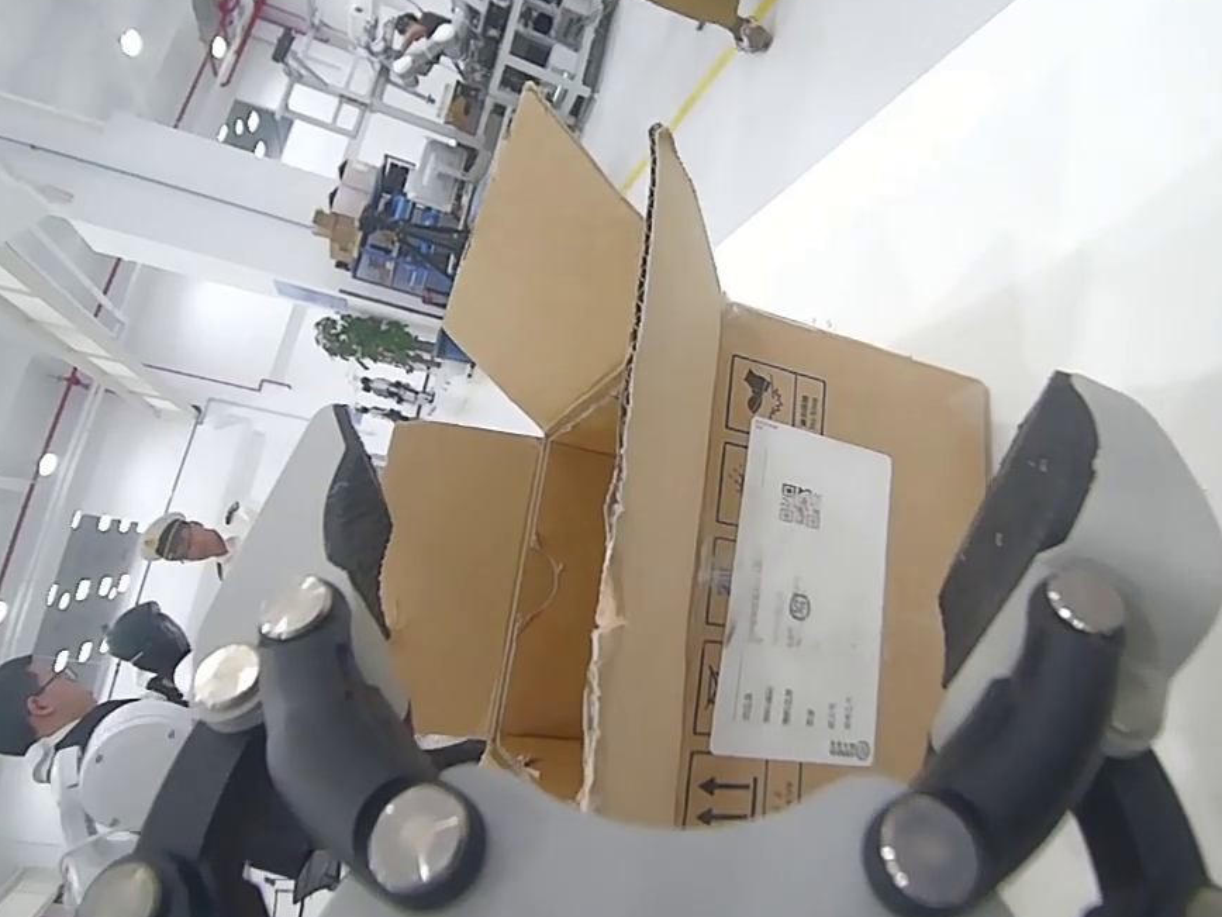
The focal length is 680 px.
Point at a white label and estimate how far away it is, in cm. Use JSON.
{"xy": [805, 596], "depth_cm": 26.6}
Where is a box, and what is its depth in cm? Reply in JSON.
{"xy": [555, 576], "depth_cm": 52.3}
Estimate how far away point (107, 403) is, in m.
6.209
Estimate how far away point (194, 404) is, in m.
6.251
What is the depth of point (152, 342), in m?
6.019
